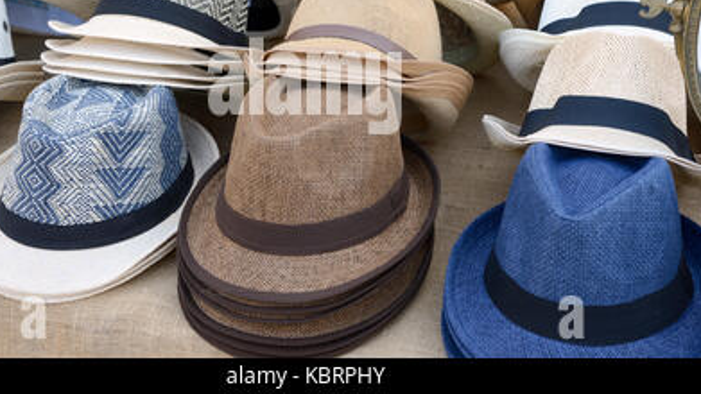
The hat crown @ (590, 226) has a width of 15.5 centimeters.
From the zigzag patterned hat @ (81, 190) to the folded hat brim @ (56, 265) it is 8.3 centimeters.
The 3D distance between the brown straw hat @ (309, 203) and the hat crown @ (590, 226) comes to 26.4 centimeters.
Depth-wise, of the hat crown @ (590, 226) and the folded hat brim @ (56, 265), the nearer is the hat crown.
